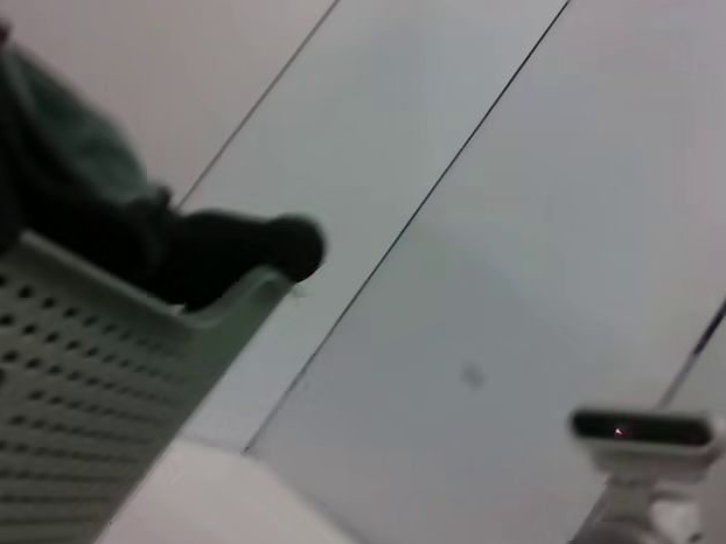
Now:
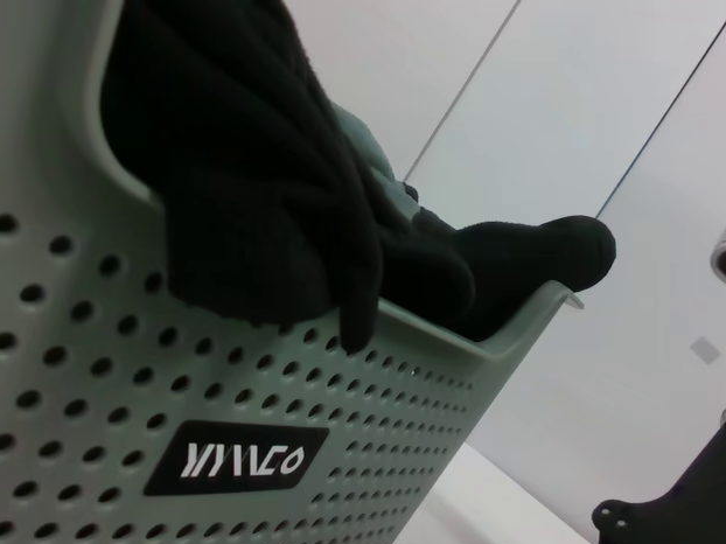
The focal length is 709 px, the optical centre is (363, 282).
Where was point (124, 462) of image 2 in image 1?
out of view
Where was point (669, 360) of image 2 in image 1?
[444, 385]
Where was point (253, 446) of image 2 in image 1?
out of view
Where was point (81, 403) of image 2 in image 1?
out of view
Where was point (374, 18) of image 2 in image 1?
[158, 36]
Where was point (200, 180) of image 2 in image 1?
out of view
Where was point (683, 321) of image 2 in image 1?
[456, 350]
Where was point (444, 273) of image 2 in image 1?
[121, 227]
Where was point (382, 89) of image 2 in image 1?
[167, 105]
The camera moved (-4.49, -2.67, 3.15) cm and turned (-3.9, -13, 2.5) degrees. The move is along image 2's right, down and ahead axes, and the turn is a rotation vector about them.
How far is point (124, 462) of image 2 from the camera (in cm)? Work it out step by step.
In image 1: out of view, so can't triangulate
Depth by eye ≈ 15.3 cm
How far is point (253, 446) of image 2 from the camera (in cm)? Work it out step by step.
In image 1: out of view, so can't triangulate
Depth by eye ≈ 17.9 cm
